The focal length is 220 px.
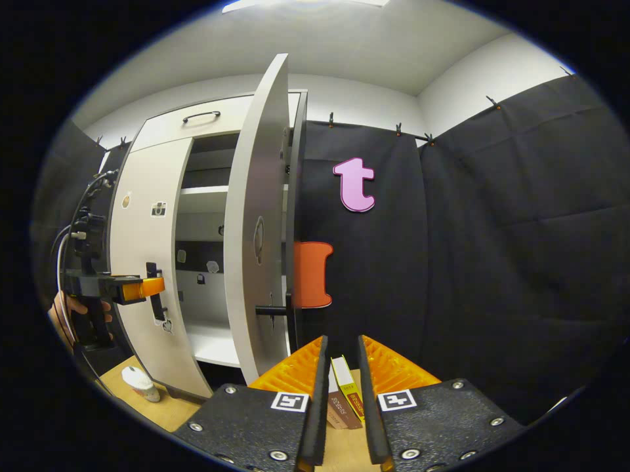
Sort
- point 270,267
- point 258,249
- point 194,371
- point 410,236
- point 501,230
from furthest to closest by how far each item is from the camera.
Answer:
point 410,236, point 501,230, point 194,371, point 270,267, point 258,249

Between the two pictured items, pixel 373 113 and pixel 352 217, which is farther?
pixel 373 113

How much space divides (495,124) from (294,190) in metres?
0.961

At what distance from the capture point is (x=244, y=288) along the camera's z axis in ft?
0.508

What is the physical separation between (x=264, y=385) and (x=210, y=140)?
0.603 meters

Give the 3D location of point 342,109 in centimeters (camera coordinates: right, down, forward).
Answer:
(22.4, -142.4, 171.6)

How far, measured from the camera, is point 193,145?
18.83 inches

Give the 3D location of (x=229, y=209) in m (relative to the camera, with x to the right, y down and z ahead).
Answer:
(-0.068, -0.024, 0.155)

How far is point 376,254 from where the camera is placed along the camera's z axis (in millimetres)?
913

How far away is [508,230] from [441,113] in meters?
1.741

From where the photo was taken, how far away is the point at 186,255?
2.388ft

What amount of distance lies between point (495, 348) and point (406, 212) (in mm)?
820

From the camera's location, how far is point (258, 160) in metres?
0.192

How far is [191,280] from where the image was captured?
0.722m

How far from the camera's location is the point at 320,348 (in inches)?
4.62

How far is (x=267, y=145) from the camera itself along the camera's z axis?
0.734 ft

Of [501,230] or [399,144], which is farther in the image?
[399,144]

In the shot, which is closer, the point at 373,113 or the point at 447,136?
the point at 447,136

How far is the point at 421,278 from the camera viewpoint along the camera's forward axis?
882 mm

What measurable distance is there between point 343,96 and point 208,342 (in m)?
2.461

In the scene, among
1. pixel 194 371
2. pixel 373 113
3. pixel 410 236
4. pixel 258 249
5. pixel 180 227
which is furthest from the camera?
pixel 373 113

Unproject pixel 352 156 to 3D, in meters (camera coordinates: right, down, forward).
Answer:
(0.182, -0.463, 0.991)

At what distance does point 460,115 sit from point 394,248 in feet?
5.298
